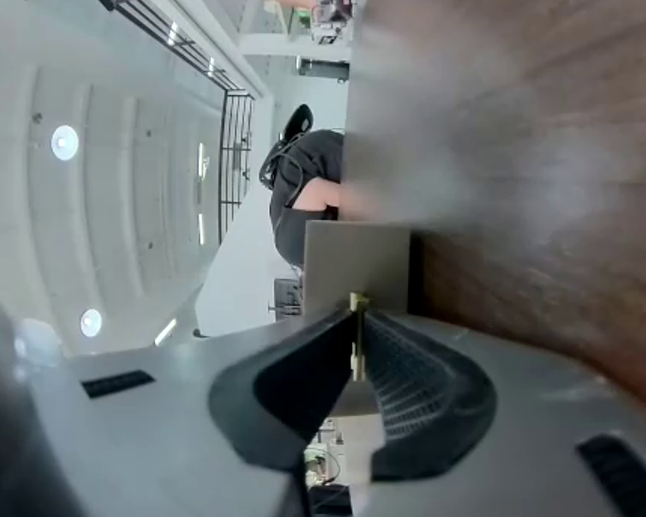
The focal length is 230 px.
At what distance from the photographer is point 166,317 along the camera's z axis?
244.40 inches

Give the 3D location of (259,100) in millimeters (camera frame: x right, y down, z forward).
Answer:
(-1688, -3751, 4679)

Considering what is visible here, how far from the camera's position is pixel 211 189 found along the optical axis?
23.971 ft

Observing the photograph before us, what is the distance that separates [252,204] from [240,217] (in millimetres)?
366

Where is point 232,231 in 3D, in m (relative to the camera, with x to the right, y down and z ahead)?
(-1.756, -0.477, 4.345)

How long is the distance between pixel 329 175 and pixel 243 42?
3247mm

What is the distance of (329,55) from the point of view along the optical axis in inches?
95.00

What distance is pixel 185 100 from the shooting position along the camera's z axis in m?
5.250

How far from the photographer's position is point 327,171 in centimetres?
92.7

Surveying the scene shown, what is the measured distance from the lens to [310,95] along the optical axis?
5219 mm

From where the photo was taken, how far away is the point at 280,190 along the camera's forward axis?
978mm

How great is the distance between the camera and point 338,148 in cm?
91.1

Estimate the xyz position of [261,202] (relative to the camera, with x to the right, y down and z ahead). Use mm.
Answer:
(-1156, -992, 4097)

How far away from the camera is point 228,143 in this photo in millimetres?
5335
